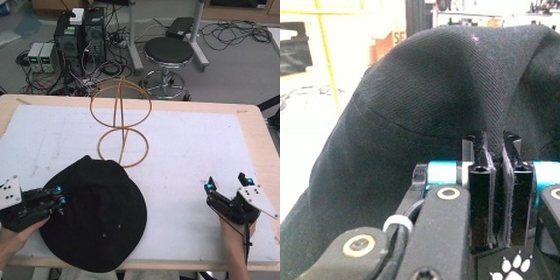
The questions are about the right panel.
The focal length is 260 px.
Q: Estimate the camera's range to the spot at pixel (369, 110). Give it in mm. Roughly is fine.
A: about 119mm
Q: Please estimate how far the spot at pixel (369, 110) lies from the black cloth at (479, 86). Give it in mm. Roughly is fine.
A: about 49mm
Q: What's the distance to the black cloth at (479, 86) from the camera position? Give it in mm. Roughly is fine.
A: about 105mm
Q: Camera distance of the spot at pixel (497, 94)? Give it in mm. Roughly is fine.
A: about 103mm
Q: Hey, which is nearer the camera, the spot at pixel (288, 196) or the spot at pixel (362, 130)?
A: the spot at pixel (362, 130)
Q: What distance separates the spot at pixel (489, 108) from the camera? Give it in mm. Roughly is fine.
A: about 104mm
